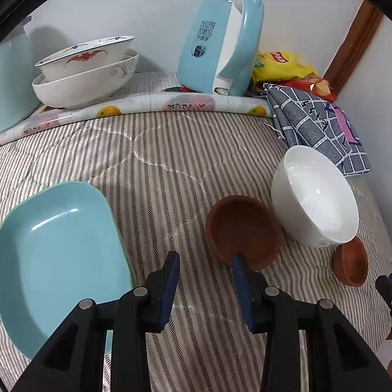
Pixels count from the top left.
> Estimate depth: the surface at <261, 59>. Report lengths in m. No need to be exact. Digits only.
0.32
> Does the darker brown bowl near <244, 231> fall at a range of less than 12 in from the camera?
yes
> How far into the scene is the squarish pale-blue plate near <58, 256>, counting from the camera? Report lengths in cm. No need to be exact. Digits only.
13
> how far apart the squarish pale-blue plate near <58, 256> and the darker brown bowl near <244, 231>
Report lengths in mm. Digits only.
182
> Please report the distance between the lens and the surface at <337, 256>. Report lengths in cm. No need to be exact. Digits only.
17
